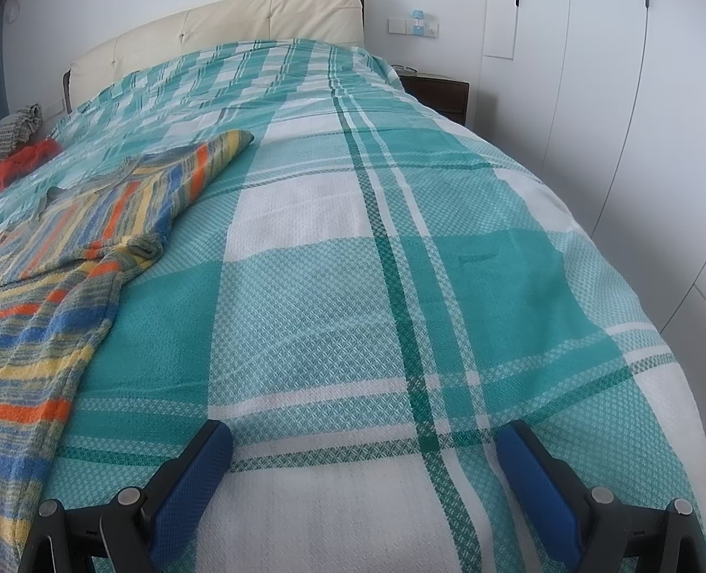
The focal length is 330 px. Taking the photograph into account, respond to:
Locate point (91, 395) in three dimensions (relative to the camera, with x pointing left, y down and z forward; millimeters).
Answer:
(106, 39, 98)

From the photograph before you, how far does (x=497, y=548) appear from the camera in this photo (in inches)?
2.51

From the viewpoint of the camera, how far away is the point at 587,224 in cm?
84.2

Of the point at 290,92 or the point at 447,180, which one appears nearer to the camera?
the point at 447,180

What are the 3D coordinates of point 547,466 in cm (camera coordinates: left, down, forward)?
(-5.0, 4.5, 6.6)

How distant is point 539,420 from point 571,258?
0.322ft

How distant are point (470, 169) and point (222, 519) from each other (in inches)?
9.14

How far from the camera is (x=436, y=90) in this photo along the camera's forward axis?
122.0cm

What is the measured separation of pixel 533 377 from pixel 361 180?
0.476 ft

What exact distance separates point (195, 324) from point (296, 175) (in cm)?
12.5

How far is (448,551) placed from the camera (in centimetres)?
6.2

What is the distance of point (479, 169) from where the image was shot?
0.690ft

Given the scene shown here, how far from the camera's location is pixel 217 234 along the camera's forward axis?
16.8cm

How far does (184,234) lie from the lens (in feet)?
0.570

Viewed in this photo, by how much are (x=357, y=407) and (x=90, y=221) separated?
261 mm

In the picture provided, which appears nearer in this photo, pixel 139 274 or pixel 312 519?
pixel 312 519

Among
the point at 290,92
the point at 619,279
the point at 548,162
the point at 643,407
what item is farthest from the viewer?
the point at 548,162

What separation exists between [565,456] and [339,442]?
2.83 inches

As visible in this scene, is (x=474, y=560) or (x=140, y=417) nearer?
(x=474, y=560)

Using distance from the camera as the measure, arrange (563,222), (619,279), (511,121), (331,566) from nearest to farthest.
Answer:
(331,566), (619,279), (563,222), (511,121)

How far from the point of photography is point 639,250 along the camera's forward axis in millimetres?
630

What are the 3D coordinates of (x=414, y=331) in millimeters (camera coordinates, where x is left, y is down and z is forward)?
(-22, 15, 114)

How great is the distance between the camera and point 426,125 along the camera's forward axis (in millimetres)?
291
